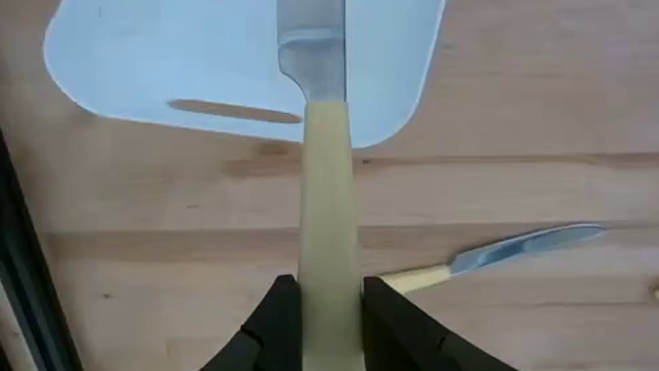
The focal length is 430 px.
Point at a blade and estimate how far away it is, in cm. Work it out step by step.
Location: (543, 240)
Endpoints: (452, 264), (599, 226)
Apparent span = √((599 - 452)² + (264 - 226)²) = 152 px
Real span ≈ 10.1 cm
Distance = focal length × real span / apparent span = 430 × 10.1 / 152 = 28.6 cm
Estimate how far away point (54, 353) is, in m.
0.32
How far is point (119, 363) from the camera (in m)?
0.35
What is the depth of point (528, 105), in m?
0.25
